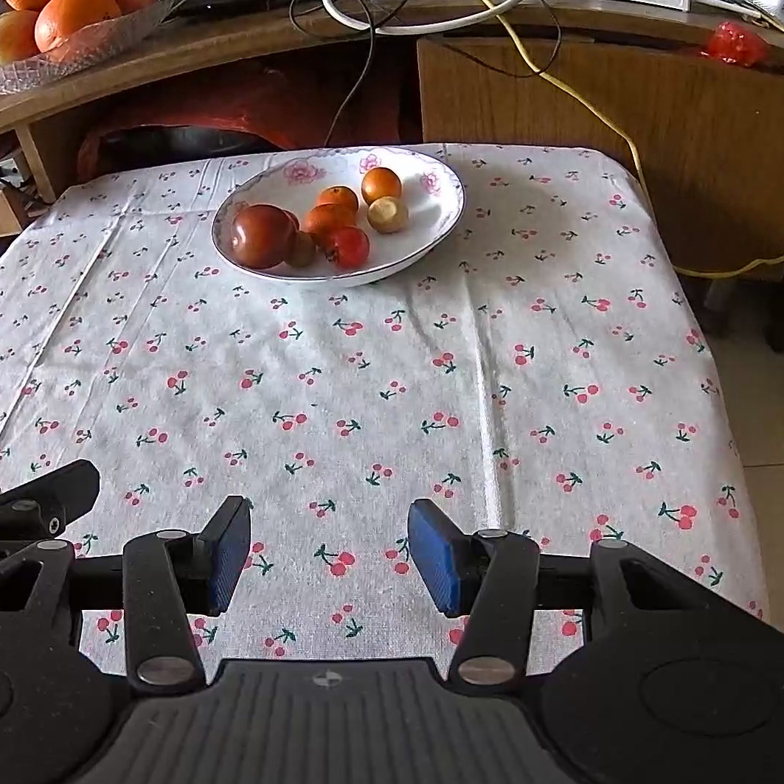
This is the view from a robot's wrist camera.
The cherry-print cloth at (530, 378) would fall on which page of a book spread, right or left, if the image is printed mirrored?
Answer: left
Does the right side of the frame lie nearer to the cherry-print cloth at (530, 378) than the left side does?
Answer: yes
